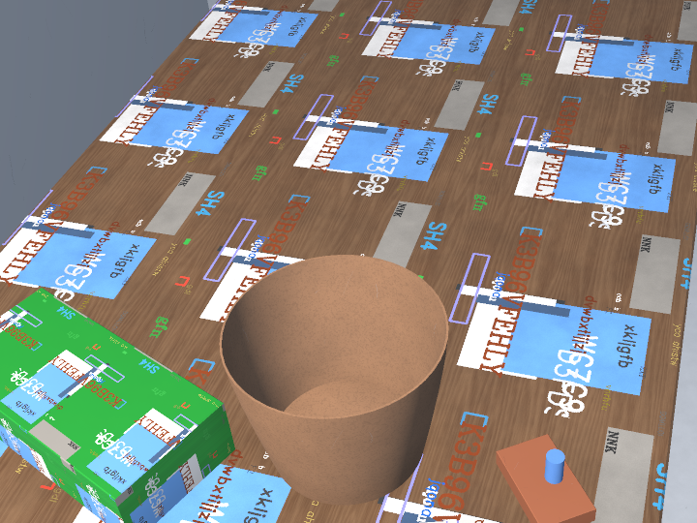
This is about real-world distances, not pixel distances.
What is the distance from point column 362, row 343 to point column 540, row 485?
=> 185 millimeters.
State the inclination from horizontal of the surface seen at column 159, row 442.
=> 0 deg.
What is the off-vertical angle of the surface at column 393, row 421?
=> 8 deg.
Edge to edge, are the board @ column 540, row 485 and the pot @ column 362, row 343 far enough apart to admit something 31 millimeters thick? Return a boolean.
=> True
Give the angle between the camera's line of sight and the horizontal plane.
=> 41 deg.
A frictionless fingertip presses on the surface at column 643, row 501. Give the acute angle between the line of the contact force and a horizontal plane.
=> 90 deg.
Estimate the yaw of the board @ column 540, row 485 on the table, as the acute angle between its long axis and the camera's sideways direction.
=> 71 deg.
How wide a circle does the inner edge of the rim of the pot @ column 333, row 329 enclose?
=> 163 millimeters.
